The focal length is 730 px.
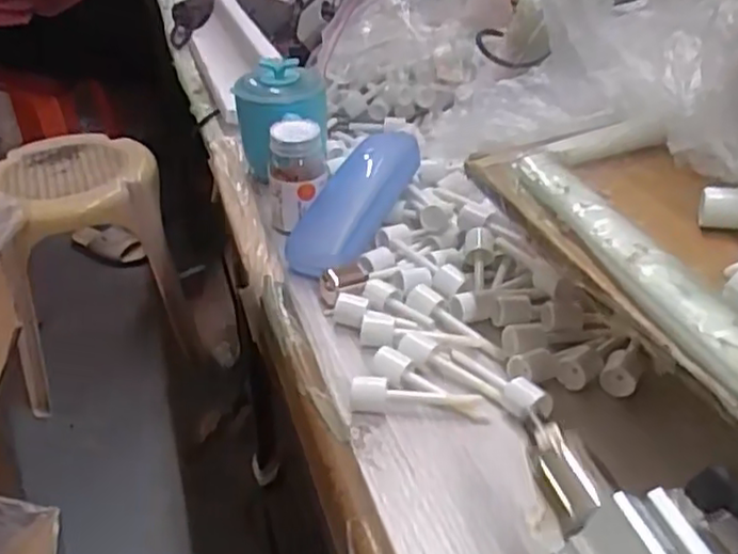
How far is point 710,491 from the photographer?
10.25 inches

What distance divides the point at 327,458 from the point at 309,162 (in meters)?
0.255

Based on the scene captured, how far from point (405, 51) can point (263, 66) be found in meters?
0.152

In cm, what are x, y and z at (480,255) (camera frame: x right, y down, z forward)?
(8.0, -1.5, 53.2)

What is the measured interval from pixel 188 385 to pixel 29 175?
53.4 cm

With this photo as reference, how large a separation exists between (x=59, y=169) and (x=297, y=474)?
0.813 meters

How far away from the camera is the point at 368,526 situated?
36.0 cm

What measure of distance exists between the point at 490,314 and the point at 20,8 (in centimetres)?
175.3

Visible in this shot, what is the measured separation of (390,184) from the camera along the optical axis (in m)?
0.575

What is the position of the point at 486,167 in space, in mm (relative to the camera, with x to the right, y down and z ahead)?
(74, -69, 464)

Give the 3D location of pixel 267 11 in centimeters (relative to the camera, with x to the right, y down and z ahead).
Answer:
(-16.1, -41.8, 115.1)

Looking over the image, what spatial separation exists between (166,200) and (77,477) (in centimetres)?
71.2

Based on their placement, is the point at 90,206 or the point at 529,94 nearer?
the point at 529,94

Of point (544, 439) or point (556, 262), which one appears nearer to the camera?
point (544, 439)

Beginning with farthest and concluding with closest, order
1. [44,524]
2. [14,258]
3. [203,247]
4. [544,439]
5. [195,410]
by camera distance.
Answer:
[203,247] → [195,410] → [14,258] → [44,524] → [544,439]

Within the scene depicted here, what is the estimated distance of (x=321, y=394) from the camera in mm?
430

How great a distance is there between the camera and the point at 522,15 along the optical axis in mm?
692

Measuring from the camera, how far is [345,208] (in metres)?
0.575

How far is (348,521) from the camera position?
1.198 ft

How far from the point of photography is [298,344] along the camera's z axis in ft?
1.547

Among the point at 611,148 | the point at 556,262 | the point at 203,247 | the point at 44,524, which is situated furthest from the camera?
the point at 203,247

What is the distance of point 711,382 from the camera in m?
0.299

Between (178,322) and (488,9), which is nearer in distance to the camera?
(488,9)
